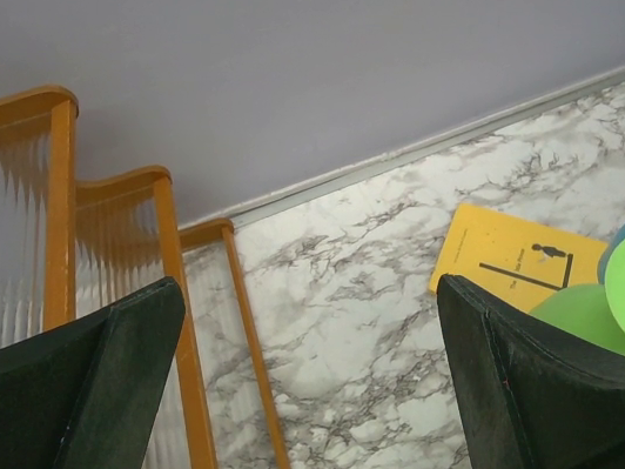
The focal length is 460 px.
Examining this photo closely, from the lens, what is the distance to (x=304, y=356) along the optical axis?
0.579m

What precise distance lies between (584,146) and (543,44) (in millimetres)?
170

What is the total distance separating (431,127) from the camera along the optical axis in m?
0.740

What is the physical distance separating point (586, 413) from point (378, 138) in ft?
2.236

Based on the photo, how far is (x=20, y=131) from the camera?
1.481ft

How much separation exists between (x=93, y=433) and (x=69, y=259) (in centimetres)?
28.6

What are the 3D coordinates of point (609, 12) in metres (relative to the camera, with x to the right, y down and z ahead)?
(0.455, -0.340, 0.675)

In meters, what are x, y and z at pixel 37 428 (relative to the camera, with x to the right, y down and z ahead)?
(-0.045, 0.032, 0.077)

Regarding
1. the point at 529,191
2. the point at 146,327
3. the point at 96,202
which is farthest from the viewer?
the point at 529,191

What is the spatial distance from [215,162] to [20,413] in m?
0.591

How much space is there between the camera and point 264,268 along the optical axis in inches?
25.82

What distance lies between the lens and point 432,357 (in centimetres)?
55.5

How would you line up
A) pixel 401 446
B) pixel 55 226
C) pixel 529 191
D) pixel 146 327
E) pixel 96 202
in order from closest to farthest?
pixel 146 327 < pixel 55 226 < pixel 401 446 < pixel 96 202 < pixel 529 191

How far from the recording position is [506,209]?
0.651m

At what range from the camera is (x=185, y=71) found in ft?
1.712

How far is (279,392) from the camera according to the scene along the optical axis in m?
0.560

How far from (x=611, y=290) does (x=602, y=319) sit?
7.2 cm

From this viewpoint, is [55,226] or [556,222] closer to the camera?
[55,226]

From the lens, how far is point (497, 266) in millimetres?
591

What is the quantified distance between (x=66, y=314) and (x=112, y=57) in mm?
292

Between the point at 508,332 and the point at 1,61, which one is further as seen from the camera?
the point at 1,61

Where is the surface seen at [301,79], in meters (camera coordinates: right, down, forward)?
(-0.014, -0.197, 0.583)
